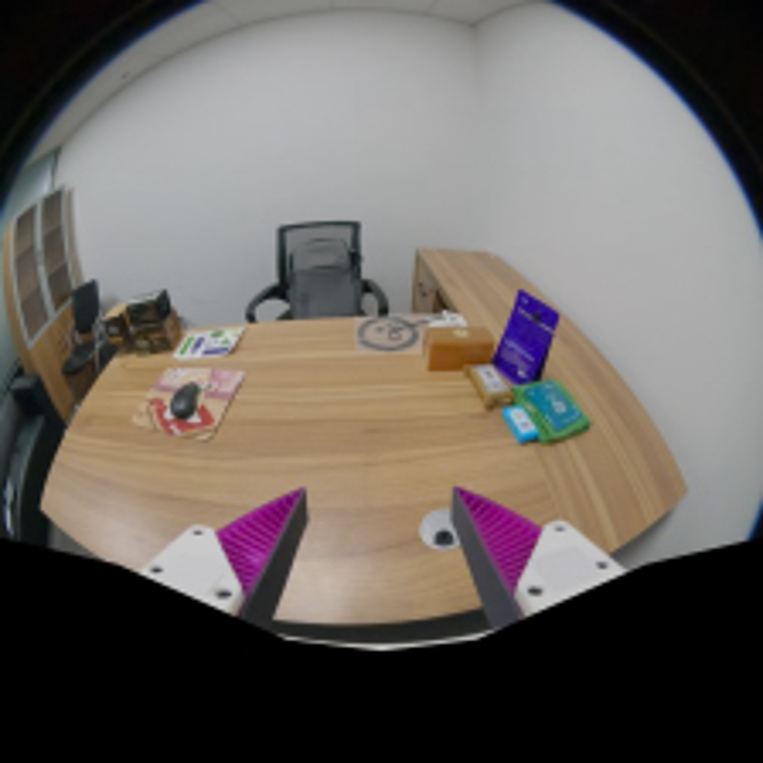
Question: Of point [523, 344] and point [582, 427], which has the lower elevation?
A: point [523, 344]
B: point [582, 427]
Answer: B

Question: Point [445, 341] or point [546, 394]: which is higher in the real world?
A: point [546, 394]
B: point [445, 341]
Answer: B

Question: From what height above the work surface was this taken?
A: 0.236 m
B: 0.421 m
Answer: B

